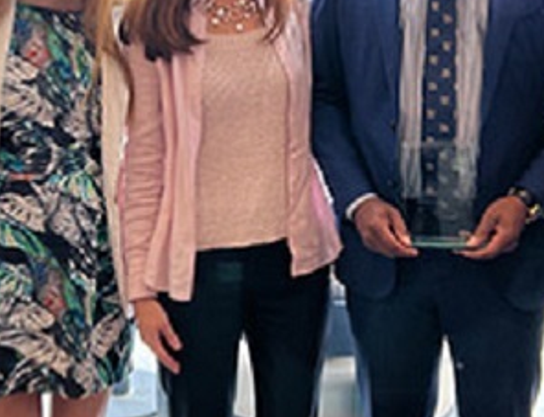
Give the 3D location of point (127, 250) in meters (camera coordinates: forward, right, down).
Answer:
(1.89, -0.25, 0.07)

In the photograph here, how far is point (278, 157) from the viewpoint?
1893 mm

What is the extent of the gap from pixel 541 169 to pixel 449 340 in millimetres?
348

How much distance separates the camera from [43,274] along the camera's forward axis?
185 centimetres

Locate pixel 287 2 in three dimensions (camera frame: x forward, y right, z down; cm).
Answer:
(190, 3, -36)

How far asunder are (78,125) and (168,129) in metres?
0.15

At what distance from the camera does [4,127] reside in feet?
6.00

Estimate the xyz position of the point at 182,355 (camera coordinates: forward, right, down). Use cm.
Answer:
(192, -16, 26)

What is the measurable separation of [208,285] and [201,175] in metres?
0.19

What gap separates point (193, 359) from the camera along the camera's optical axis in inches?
75.6

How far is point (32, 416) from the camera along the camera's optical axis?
1.92m

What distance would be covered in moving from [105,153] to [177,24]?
254mm

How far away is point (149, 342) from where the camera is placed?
1.89 m

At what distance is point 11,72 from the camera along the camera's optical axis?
6.01 ft

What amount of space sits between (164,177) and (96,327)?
0.95 feet

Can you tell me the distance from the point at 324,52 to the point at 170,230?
42cm

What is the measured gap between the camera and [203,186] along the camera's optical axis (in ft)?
6.14

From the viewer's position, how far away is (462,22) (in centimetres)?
185
